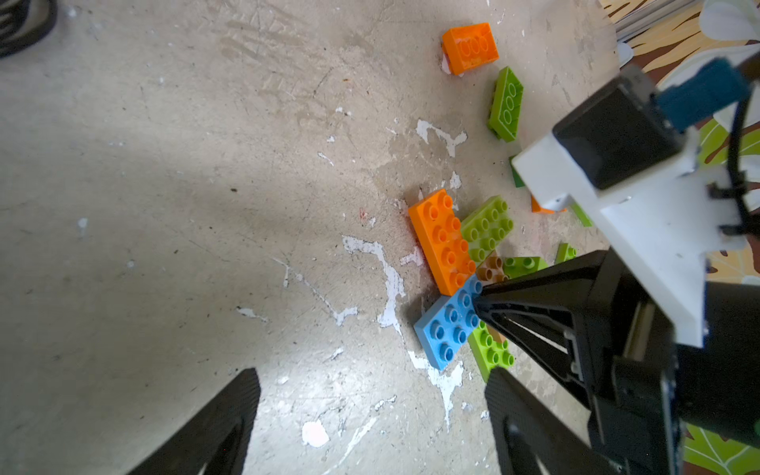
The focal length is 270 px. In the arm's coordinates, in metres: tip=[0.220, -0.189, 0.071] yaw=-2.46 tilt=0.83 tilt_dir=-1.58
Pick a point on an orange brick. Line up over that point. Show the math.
Orange brick: at (436, 223)
Going straight down, the gripper lands at: (312, 345)
Gap right in the picture ~ 0.078 m
Gap up in the picture ~ 0.068 m
Picture right, in the arm's axes = (cos(yaw), sin(yaw)) = (cos(-2.46), sin(-2.46)) = (-0.777, -0.630)
Picture up, in the arm's axes = (-sin(yaw), cos(yaw)) = (0.630, -0.777)
Move = gap right * picture right + gap up * picture up = 0.078 * (-0.777, -0.630) + 0.068 * (0.630, -0.777) = (-0.018, -0.102) m
Goal = tip + move = (0.220, -0.189) + (-0.018, -0.102) = (0.202, -0.291) m
Distance to move = sqrt((-0.018)**2 + (-0.102)**2) = 0.104 m
Lined up before the move (within 0.02 m)? 0.104 >= 0.02, so no
